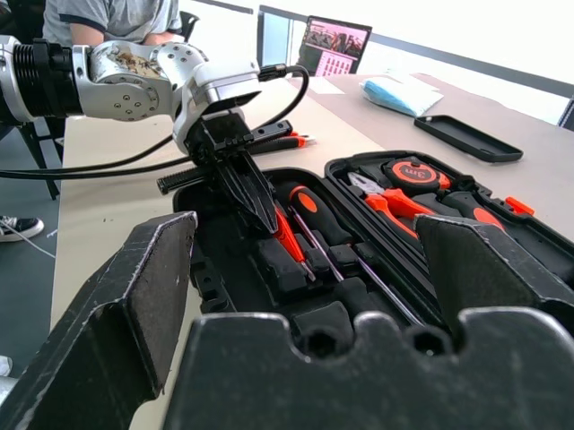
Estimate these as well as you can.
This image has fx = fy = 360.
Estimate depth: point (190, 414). Its depth is about 0.041 meters.
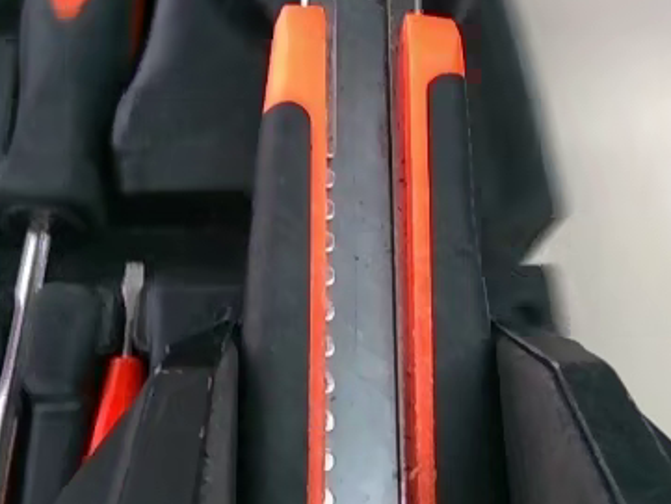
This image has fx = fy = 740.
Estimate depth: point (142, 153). Its depth is about 0.147 meters.
